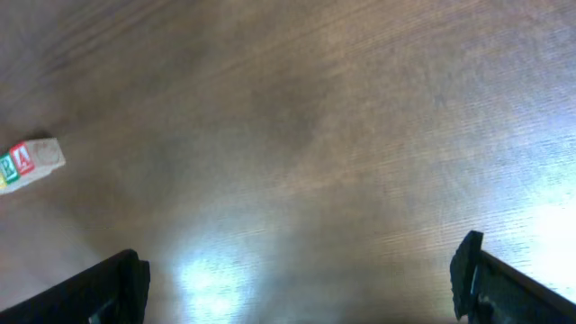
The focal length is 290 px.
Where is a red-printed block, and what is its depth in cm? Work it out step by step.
Pixel: (19, 152)
Opposite edges: (16, 146), (28, 172)
Span in the image = sqrt((28 - 16)**2 + (172 - 146)**2) = 29 px
Physical span ~ 2.9 cm
Depth = focal length * physical span / span in the image = 290 * 2.9 / 29 = 29.0 cm
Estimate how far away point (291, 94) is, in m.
0.219
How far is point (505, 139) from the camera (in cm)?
17.8
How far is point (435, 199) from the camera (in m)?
0.198
